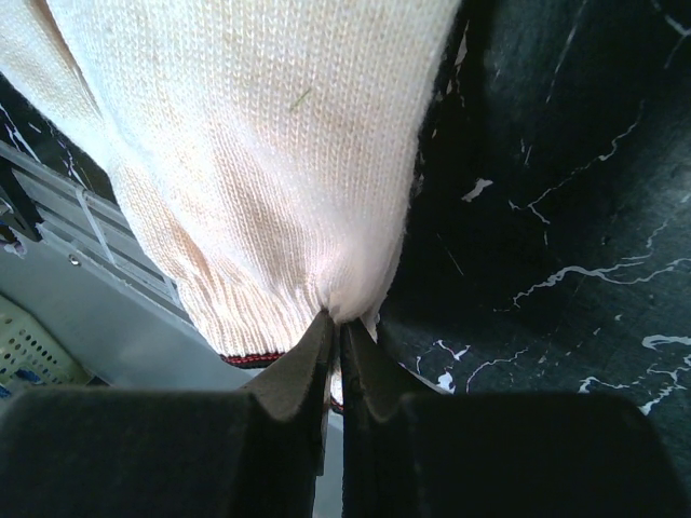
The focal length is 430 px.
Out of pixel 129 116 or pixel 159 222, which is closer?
pixel 129 116

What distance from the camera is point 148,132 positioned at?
10.5 cm

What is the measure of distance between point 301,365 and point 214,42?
0.223 ft

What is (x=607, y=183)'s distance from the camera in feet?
0.261

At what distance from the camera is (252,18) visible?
0.076 metres

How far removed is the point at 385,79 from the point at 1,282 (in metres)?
0.637

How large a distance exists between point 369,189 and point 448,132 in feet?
0.068

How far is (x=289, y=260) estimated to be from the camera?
127mm

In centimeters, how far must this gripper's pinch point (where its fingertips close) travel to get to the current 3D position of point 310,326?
2.5

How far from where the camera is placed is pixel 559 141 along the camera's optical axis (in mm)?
79

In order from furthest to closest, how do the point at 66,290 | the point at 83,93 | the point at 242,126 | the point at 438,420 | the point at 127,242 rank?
the point at 66,290, the point at 127,242, the point at 83,93, the point at 242,126, the point at 438,420

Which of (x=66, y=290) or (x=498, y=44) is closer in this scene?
(x=498, y=44)

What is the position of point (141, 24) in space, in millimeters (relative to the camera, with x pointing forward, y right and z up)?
(87, -42, 50)

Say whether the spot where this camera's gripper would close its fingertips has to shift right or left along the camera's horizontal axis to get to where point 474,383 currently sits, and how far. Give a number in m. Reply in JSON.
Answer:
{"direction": "right", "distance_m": 0.047}

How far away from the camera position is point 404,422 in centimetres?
3.2

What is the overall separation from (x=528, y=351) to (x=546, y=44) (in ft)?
0.274

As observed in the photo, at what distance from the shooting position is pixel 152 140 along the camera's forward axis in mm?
107

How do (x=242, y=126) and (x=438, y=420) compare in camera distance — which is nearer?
(x=438, y=420)

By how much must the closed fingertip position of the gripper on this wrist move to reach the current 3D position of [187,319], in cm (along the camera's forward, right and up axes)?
(10.3, -9.2, -1.4)

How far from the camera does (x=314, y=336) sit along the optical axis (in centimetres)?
11.5

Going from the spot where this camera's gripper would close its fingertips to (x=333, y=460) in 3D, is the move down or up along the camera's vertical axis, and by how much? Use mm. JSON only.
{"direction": "down", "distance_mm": 115}

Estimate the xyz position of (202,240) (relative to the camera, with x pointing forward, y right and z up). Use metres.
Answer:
(0.133, -0.045, 0.007)

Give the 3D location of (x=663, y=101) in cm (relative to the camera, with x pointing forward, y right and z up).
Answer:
(6.7, 5.1, 2.6)

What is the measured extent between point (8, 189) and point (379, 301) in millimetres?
248

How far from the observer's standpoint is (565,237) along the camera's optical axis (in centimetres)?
9.2

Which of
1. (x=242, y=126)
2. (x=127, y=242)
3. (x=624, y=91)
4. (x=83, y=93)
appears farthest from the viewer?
(x=127, y=242)

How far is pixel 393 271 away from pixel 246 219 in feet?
0.148
